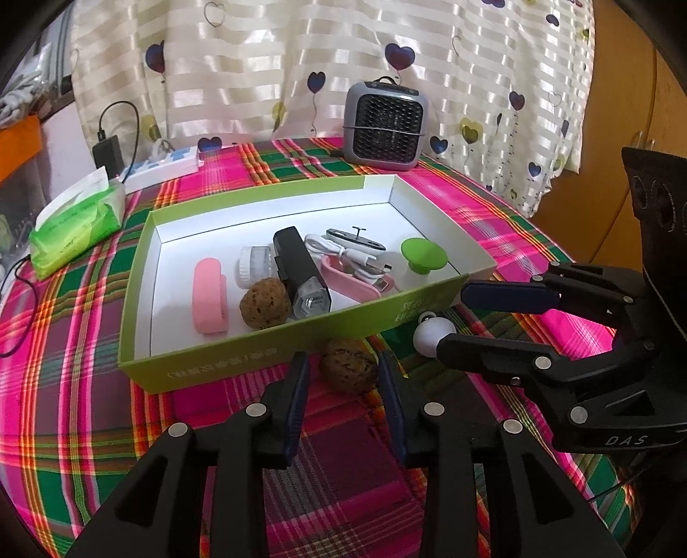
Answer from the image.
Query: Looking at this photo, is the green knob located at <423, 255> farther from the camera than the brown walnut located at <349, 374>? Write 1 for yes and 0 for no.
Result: 1
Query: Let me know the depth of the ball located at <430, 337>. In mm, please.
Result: 140
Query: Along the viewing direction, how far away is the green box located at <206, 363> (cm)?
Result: 11.0
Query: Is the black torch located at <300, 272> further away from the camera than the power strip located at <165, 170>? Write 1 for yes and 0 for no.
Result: 0
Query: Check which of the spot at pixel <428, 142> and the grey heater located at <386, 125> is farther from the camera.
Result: spot at pixel <428, 142>
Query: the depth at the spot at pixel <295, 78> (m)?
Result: 0.342
